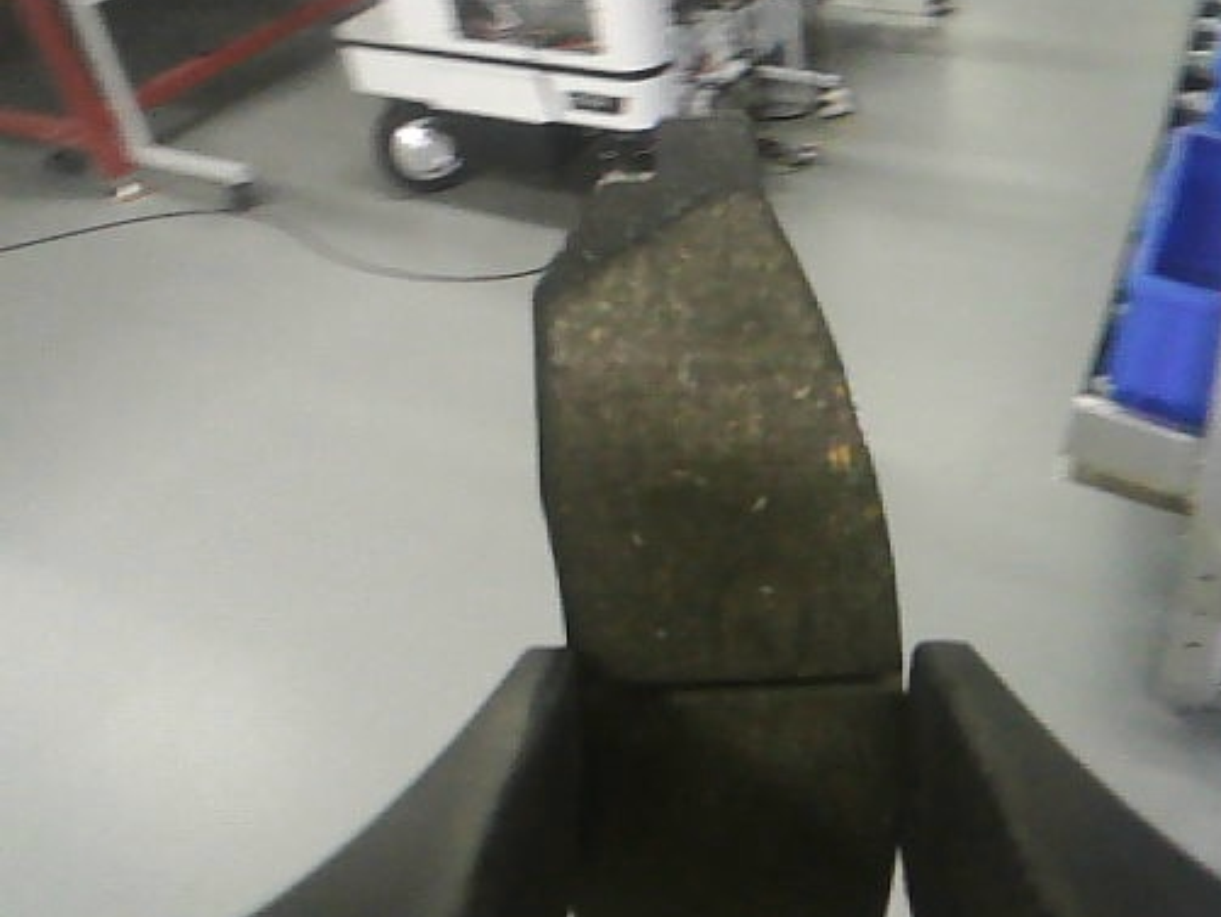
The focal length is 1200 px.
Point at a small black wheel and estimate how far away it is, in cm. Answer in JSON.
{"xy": [419, 142], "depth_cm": 234.5}
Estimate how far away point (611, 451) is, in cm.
11.3
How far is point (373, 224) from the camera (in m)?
2.326
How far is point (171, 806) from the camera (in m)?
1.316
